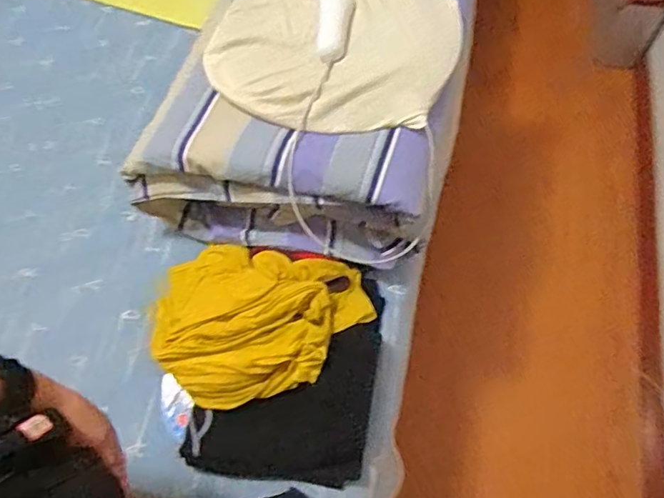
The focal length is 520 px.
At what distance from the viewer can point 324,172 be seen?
74.3 cm

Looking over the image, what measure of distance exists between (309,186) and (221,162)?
0.460ft

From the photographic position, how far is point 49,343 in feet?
2.907

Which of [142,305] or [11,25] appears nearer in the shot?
[142,305]

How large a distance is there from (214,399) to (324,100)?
462 millimetres

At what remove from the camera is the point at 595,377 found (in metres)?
1.309

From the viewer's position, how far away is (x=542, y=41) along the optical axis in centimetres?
167.3

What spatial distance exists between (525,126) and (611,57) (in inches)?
14.67

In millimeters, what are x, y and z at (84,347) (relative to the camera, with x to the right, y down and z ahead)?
(-383, 152, 879)

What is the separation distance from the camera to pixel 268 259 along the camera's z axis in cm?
82.5

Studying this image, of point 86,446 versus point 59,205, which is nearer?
point 86,446

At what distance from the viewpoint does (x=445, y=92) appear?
2.542ft

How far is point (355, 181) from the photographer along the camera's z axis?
73.4 cm

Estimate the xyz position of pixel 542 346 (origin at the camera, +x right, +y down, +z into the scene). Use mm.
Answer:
(599, 274, 1415)

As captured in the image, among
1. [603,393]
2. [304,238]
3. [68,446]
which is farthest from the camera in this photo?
[603,393]

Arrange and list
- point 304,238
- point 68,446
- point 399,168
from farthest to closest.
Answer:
point 304,238
point 399,168
point 68,446

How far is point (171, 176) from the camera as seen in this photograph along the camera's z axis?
0.811 m

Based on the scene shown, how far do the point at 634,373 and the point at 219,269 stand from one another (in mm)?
1088

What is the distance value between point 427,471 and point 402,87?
3.370 ft

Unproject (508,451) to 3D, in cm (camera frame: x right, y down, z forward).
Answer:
(46.2, 52.6, 132.8)

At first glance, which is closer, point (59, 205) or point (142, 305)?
point (142, 305)

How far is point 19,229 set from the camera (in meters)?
0.979

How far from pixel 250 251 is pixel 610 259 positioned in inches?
44.01
